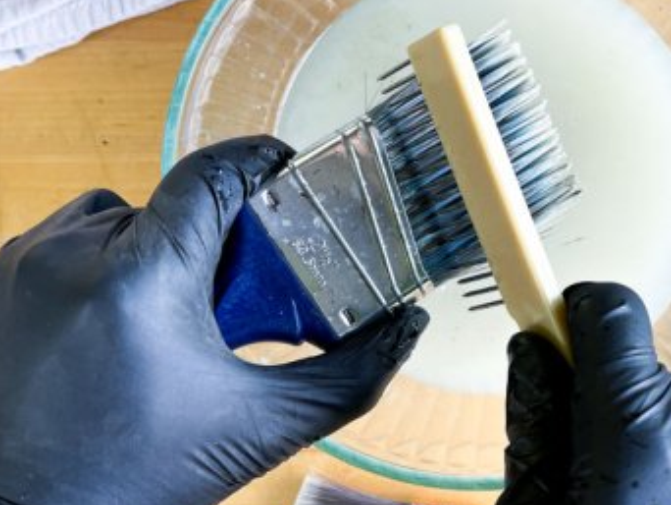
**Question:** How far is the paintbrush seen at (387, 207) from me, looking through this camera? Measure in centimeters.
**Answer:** 55.6 centimeters

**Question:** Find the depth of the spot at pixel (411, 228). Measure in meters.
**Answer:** 0.561 meters

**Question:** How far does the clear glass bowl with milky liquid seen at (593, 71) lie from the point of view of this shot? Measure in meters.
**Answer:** 0.642 meters

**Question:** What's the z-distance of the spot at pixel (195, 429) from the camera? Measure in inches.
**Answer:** 21.8 inches

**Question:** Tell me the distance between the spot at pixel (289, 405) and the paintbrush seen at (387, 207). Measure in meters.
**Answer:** 0.085 meters

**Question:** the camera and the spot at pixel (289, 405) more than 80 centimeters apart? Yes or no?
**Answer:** no

